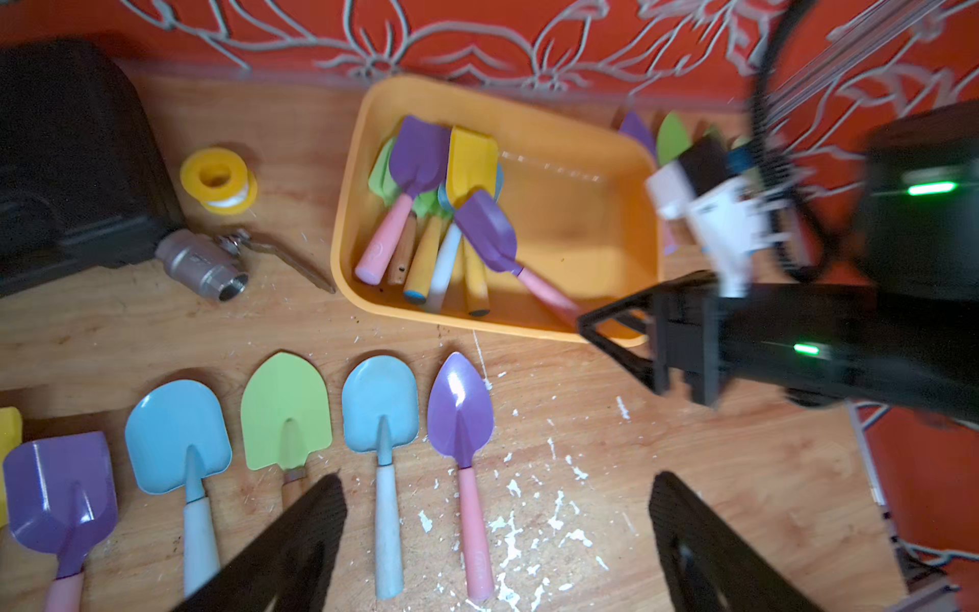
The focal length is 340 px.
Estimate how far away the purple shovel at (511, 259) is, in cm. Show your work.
Physical size ≈ 16.5 cm
Endpoints: (466, 202), (556, 316)
Apparent size = sqrt((556 - 466)^2 + (316 - 202)^2) = 145 px
Depth = focal length * physical size / apparent size = 340 * 16.5 / 145 = 38.7 cm
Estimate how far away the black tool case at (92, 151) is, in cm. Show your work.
Physical size ≈ 18.5 cm
Endpoints: (92, 44), (92, 266)
Apparent size = 266 - 44 = 222 px
Depth = focal length * physical size / apparent size = 340 * 18.5 / 222 = 28.3 cm
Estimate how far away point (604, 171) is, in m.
0.464
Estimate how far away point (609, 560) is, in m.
0.384
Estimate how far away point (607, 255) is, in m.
0.468
